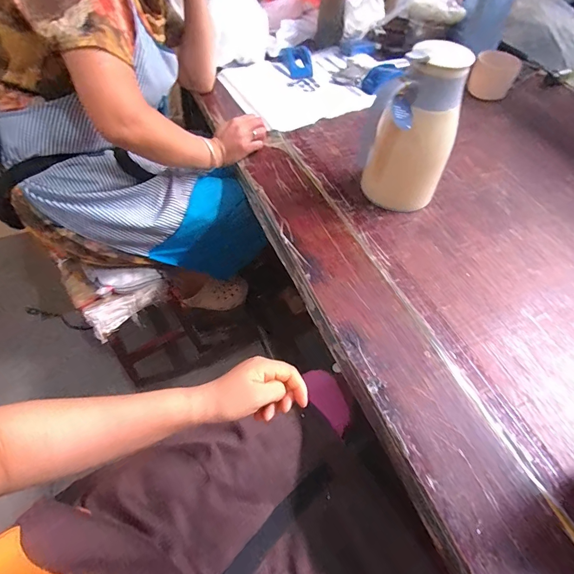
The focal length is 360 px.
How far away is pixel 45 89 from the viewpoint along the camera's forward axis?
0.604 meters

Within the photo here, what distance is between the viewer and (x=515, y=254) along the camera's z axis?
62.4cm

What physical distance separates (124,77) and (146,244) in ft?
1.025

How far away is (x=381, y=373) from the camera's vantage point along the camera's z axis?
492mm

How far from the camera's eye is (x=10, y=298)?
164.3 centimetres

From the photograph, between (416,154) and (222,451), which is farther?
(416,154)

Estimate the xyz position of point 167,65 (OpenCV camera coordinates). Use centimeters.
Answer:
(-24.7, -45.8, 74.0)

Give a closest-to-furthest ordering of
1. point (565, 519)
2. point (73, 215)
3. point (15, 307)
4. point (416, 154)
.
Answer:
point (565, 519), point (416, 154), point (73, 215), point (15, 307)

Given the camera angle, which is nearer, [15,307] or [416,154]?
[416,154]

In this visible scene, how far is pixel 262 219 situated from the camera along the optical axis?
70.2 centimetres

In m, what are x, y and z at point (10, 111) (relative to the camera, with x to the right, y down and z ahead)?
(-0.477, -0.303, 0.617)

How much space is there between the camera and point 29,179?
655mm

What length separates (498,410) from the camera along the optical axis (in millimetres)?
470

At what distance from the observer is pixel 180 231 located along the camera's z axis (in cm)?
73.9

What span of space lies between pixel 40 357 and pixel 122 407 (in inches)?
44.15

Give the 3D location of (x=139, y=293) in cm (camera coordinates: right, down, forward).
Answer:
(-34.4, 1.6, 83.3)

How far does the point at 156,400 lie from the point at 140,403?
0.65 inches

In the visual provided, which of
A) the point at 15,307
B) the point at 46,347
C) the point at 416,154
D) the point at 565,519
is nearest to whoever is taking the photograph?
the point at 565,519

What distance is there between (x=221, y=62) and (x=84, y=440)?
37.56 inches

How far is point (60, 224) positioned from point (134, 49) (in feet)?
1.108

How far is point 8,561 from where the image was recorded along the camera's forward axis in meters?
0.204

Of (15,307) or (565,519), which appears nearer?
(565,519)

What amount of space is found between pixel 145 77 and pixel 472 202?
0.660 m
